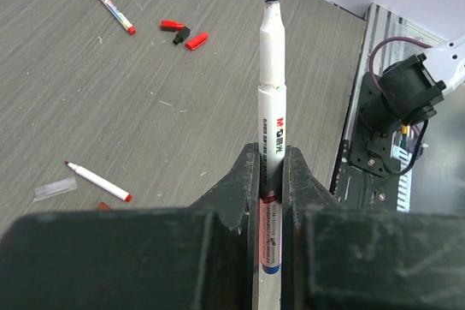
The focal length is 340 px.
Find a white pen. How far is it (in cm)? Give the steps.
Location: (90, 176)
Endpoints: (65, 162), (131, 200)
Apparent span = √((131 - 65)² + (200 - 162)²) = 76 px
Physical span ≈ 8.9 cm
Depth = focal length × physical span / apparent span = 340 × 8.9 / 76 = 39.8 cm
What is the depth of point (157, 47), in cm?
51.1
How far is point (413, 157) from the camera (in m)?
0.508
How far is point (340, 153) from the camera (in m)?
0.536
